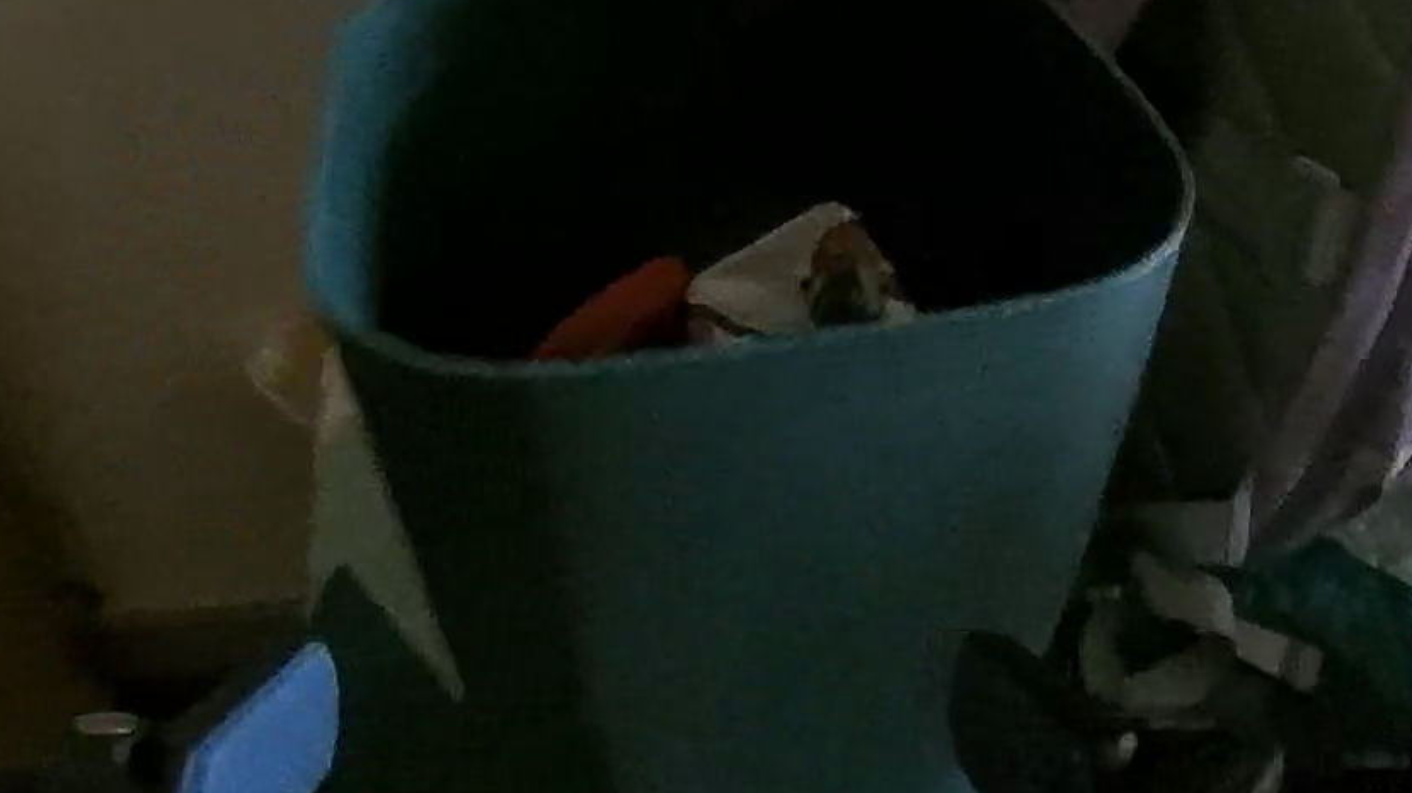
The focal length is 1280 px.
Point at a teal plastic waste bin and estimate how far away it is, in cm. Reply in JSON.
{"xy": [748, 409], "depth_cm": 26.9}
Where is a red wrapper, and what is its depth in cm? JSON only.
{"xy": [612, 307], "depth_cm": 48.3}
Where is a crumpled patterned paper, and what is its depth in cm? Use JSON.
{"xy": [799, 273], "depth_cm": 49.2}
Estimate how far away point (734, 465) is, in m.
0.28
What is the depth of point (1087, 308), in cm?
27.1
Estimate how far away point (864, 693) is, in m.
0.36
